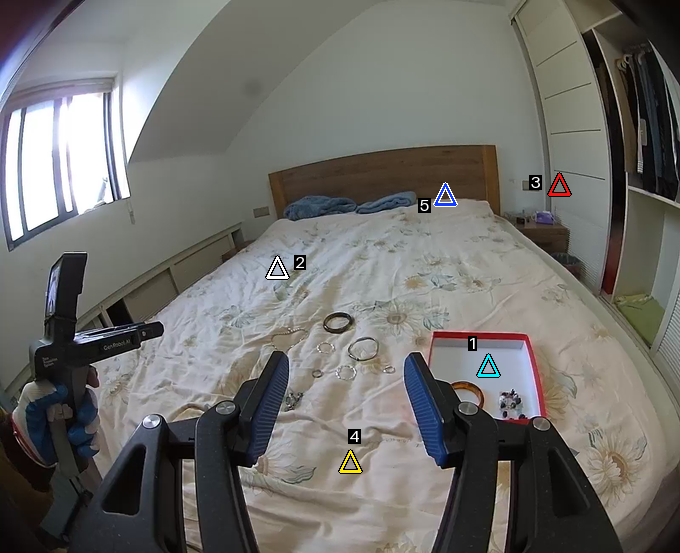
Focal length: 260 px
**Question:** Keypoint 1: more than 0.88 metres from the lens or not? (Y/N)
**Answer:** N

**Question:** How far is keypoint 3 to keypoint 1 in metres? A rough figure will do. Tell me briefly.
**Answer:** As the crow flies, keypoint 3 to keypoint 1 is 1.9 metres.

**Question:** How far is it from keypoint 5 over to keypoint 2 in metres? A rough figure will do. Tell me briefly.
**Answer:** The 3D distance between keypoint 5 and keypoint 2 comes to 1.4 metres.

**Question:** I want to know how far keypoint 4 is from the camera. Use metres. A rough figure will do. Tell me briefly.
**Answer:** The depth of keypoint 4 is 0.3 metres.

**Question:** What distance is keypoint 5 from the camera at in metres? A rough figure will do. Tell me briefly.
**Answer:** Along the camera's viewing axis, keypoint 5 is 1.8 metres out.

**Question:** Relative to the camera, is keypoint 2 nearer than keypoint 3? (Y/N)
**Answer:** Y

